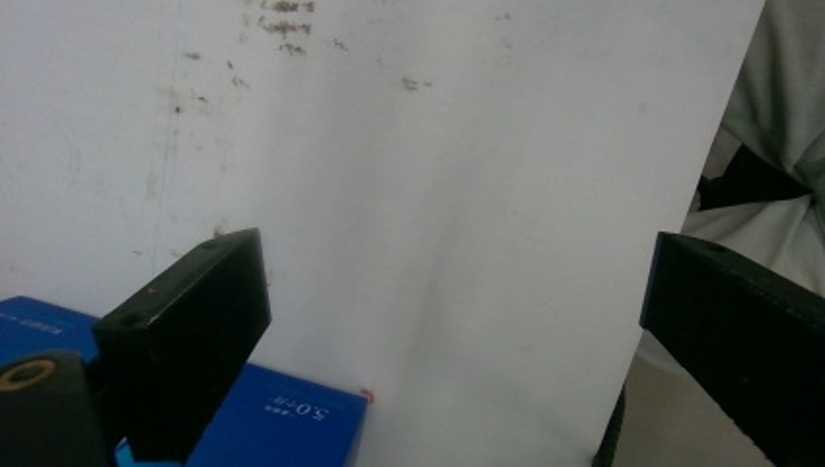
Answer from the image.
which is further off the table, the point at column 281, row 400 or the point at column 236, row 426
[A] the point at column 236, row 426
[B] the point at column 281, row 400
A
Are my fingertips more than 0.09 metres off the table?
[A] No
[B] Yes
B
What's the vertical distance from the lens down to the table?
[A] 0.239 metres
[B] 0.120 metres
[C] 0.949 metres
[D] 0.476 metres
A
